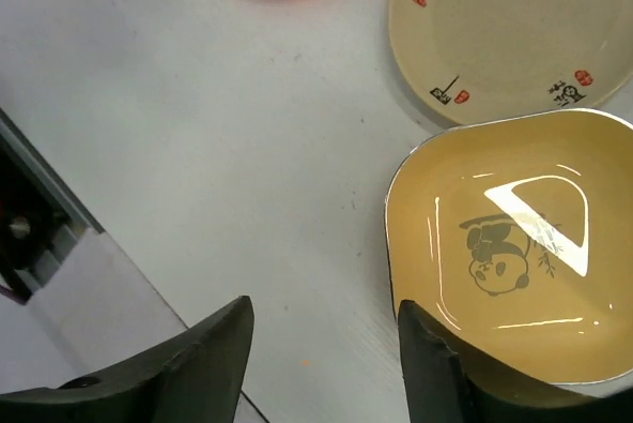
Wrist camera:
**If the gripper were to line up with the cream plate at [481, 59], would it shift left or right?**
Pretty sure it's right.

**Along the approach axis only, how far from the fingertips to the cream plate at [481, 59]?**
The cream plate at [481, 59]: 0.177 m.

